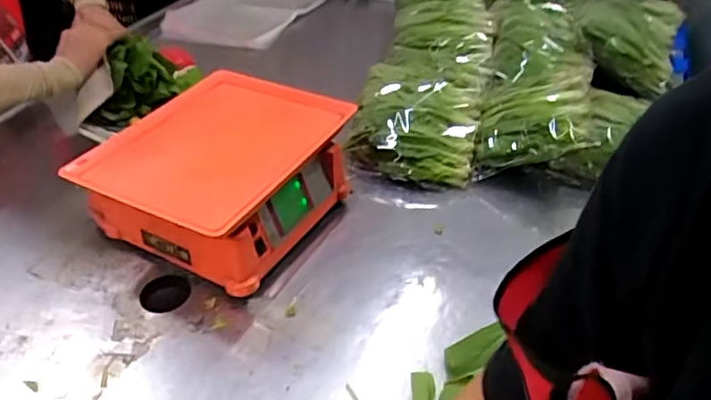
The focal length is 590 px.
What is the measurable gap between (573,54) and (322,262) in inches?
20.79

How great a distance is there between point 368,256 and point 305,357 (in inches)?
6.20

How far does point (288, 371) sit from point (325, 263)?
0.153m

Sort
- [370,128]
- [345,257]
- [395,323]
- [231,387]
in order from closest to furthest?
[231,387]
[395,323]
[345,257]
[370,128]

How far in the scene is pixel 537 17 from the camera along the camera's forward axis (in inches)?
42.01

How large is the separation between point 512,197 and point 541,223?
5.7 centimetres

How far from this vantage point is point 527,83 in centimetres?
85.4

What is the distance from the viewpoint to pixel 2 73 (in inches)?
31.23

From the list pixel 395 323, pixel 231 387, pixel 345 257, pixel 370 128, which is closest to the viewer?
pixel 231 387

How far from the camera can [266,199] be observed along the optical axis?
26.08 inches

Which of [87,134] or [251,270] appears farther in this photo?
[87,134]

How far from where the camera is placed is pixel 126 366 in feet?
2.058

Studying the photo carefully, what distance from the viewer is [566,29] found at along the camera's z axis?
3.402ft

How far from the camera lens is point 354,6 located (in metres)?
1.283

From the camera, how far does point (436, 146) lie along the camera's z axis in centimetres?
82.3

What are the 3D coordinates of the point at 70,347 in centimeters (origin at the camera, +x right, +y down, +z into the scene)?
(-30.3, 15.7, 63.1)

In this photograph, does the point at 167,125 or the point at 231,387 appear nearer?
the point at 231,387

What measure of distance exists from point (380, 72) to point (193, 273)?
0.399 meters

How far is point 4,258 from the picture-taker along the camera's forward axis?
706 mm

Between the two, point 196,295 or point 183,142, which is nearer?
point 196,295

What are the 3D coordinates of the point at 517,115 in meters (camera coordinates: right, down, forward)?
(0.224, -0.117, 0.822)

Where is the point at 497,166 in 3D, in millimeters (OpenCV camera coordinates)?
(198, -46, 823)

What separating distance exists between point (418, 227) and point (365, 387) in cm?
26.6
